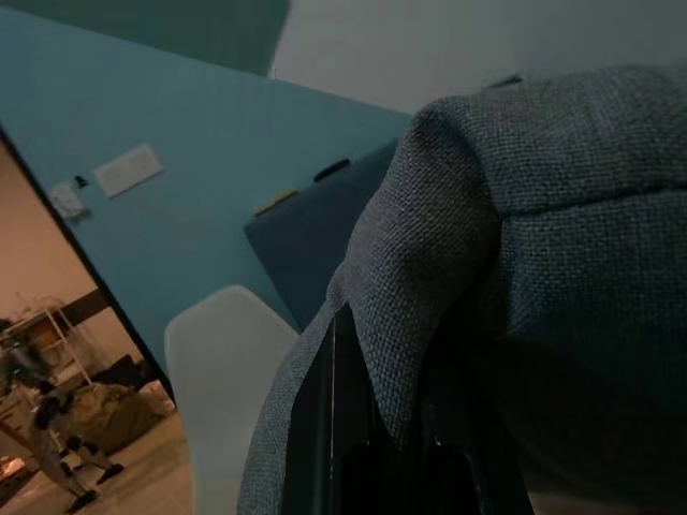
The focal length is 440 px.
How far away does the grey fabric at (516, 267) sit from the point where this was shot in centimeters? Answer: ~7 centimetres
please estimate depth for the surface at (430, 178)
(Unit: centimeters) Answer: ~8 centimetres
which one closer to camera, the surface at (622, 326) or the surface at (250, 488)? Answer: the surface at (622, 326)
